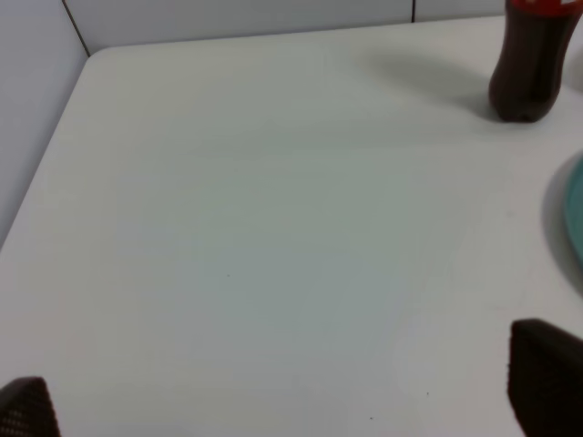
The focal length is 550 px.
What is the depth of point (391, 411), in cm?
35.6
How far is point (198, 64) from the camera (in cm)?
65.1
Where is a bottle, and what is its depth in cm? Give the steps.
Position in the image: (534, 64)
Edge pixels: (501, 52), (562, 64)
Apparent size = √((562 − 501)² + (64 − 52)²) = 62 px
True size ≈ 5.1 cm
Distance from the camera = focal length × true size ÷ apparent size = 550 × 5.1 ÷ 62 = 45.2 cm
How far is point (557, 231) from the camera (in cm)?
43.8
